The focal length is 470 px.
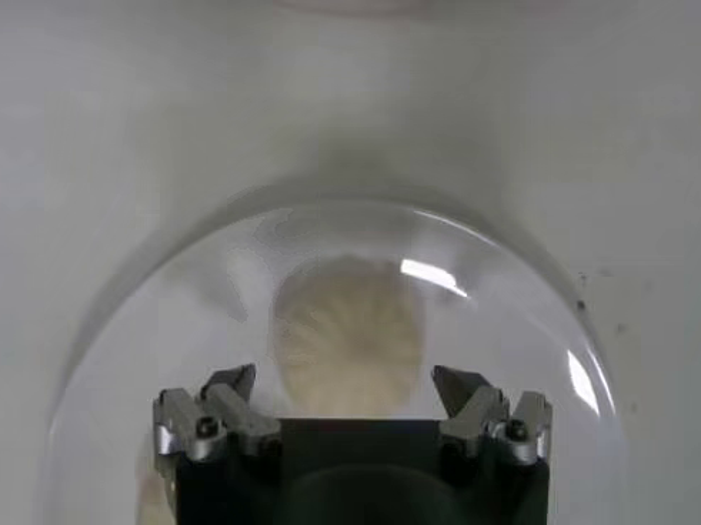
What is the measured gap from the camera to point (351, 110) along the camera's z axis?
271mm

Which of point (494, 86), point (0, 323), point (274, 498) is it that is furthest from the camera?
point (494, 86)

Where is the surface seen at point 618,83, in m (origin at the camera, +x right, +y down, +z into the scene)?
(0.166, -0.111, 0.299)

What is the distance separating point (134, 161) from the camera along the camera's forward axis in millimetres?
250

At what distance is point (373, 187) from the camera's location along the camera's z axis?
27.1 centimetres

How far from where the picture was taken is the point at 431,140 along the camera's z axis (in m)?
0.278

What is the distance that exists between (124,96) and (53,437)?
7.19 inches

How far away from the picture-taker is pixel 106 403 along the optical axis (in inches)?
9.12

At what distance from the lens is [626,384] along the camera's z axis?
29.5 cm

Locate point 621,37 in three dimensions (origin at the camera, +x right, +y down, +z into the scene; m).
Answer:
(0.169, -0.140, 0.300)

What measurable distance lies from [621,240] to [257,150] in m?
0.228

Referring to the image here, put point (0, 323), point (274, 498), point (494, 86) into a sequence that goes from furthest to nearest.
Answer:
point (494, 86)
point (0, 323)
point (274, 498)

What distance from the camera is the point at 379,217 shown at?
253 millimetres

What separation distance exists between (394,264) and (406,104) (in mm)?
95

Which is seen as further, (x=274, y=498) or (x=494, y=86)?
(x=494, y=86)

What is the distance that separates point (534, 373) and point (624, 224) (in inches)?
4.29

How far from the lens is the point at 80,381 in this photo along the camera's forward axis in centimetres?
22.5

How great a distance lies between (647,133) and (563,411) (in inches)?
7.08

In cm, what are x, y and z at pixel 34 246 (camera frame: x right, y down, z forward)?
(-17.0, -0.9, 24.0)

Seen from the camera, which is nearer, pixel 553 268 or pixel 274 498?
pixel 274 498

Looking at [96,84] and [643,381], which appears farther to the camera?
[643,381]

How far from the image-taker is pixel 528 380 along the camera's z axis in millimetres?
279

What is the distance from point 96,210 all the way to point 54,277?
4.2 cm
